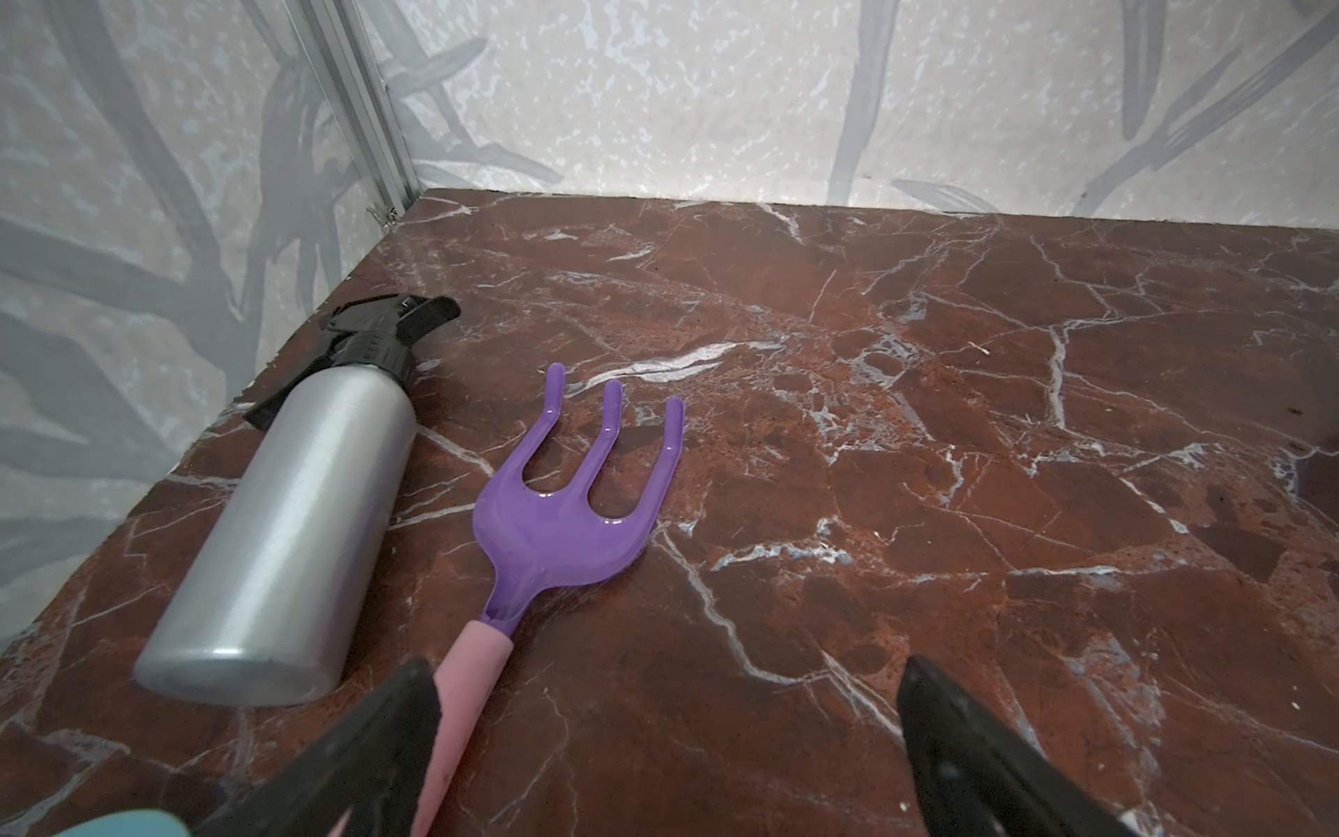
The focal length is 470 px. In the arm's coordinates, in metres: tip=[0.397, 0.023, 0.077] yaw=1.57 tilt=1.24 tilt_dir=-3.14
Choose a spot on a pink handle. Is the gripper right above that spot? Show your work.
Pink handle: at (471, 680)
Going straight down, the gripper lands at: (668, 757)
Gap right in the picture ≈ -0.060 m
Gap up in the picture ≈ 0.015 m
Picture right, in the arm's axes = (cos(yaw), sin(yaw)) = (cos(1.57), sin(1.57)) = (0.001, 1.000)
Picture up, in the arm's axes = (-sin(yaw), cos(yaw)) = (-1.000, 0.001)
Move = gap right × picture right + gap up × picture up = -0.060 × (0.001, 1.000) + 0.015 × (-1.000, 0.001) = (-0.015, -0.060) m
New position = tip + move = (0.397, 0.023) + (-0.015, -0.060) = (0.382, -0.037) m
Distance to move = √((-0.015)² + (-0.060)²) = 0.062 m
Lined up (within 0.02 m)? 0.062 ≥ 0.02, so no
